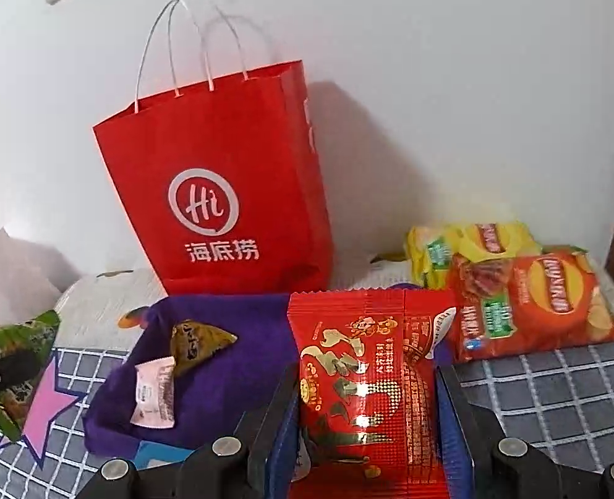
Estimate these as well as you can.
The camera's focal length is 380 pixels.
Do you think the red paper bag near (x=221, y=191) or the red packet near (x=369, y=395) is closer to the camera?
The red packet is the nearer one.
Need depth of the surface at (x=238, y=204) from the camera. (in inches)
Somewhere near 15.6 inches.
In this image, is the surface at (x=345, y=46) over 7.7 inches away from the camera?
yes
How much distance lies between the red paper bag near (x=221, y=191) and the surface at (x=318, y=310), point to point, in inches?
Somewhere around 11.7 inches.
